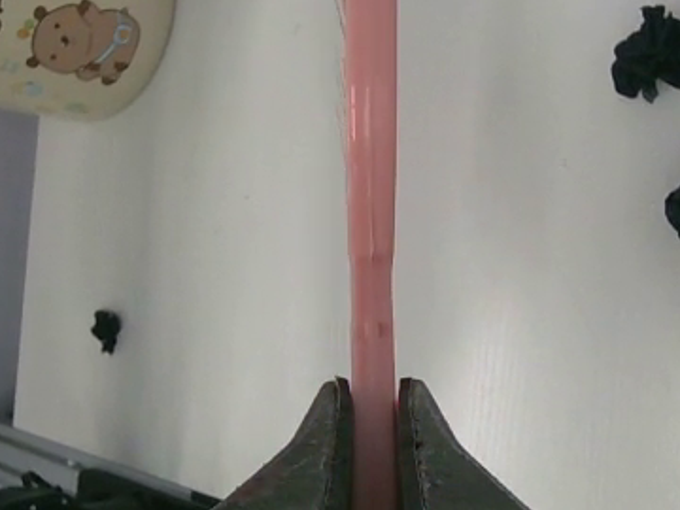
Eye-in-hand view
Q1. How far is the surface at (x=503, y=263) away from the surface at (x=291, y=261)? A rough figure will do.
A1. Between the surface at (x=503, y=263) and the surface at (x=291, y=261), the distance is 18 cm.

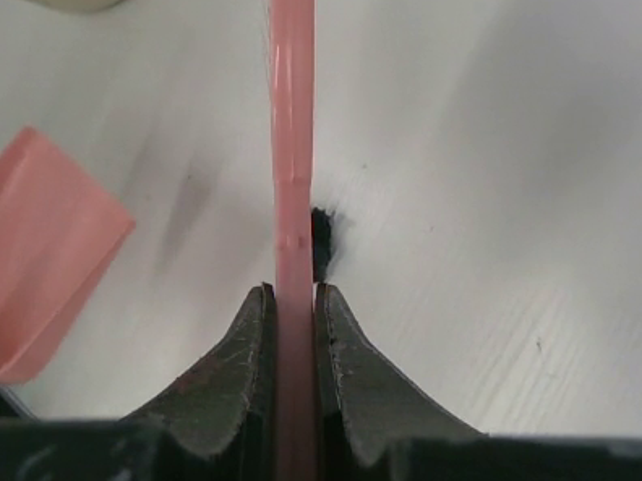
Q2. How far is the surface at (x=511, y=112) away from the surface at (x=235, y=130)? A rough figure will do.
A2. Between the surface at (x=511, y=112) and the surface at (x=235, y=130), the distance is 20 cm.

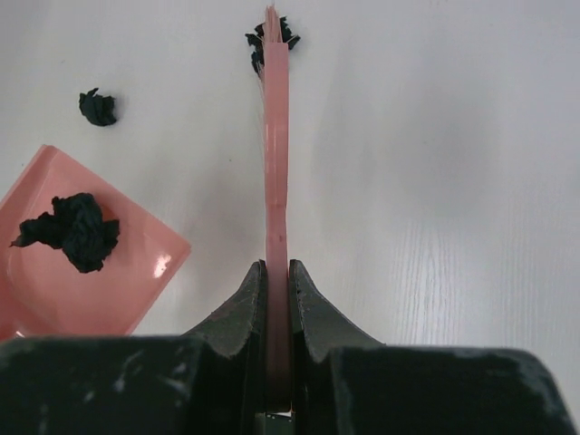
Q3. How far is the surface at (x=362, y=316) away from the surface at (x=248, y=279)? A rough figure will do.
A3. Between the surface at (x=362, y=316) and the surface at (x=248, y=279), the distance is 27 cm.

